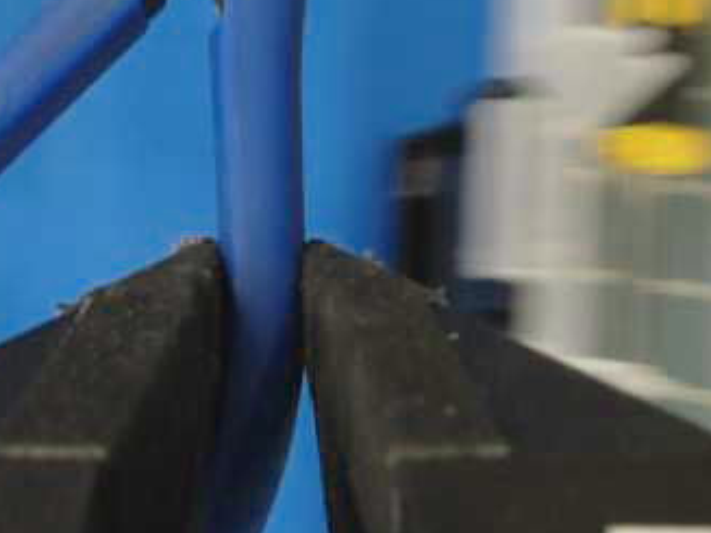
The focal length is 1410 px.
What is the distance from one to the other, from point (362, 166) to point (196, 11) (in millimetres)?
55

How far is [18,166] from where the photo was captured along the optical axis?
323 mm

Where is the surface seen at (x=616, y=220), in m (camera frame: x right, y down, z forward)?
(0.060, -0.011, 0.331)

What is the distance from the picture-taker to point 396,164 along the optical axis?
12.81 inches

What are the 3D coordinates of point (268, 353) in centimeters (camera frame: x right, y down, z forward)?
(-0.9, 0.9, 15.0)

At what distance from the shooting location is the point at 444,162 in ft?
1.015

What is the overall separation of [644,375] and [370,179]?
76mm

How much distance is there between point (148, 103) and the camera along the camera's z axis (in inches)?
12.93

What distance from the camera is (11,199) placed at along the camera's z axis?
322mm

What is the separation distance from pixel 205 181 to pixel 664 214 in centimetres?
10.7

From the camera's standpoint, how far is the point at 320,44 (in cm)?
33.6

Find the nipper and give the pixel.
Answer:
(240, 79)

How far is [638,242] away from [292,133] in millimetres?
193

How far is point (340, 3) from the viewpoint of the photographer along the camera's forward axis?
0.338 metres

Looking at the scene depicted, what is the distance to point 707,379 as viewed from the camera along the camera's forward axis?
1.068 feet
